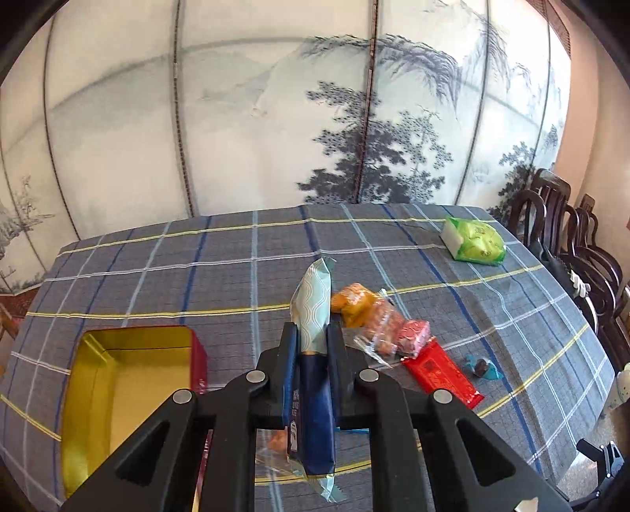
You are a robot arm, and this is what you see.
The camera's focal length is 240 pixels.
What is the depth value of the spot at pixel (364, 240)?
46.6 cm
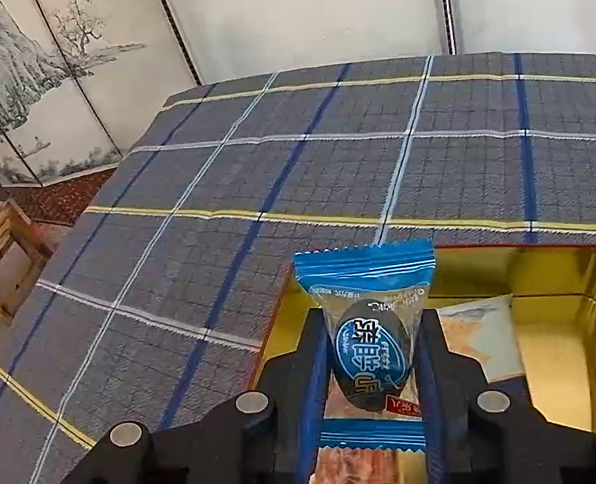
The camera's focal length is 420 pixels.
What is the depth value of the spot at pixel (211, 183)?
41.4 cm
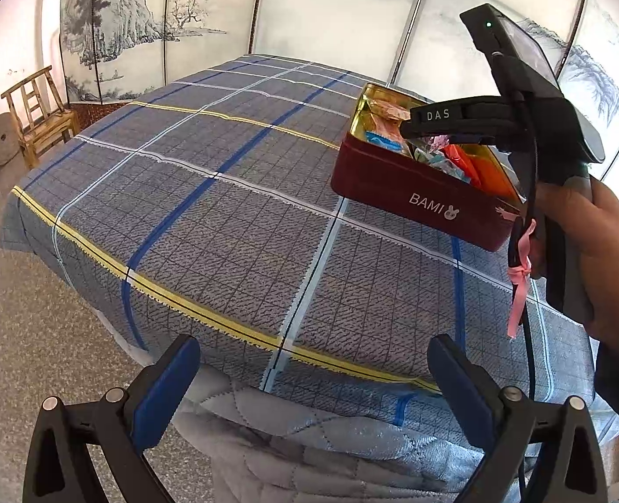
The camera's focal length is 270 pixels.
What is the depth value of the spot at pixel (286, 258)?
16.8 cm
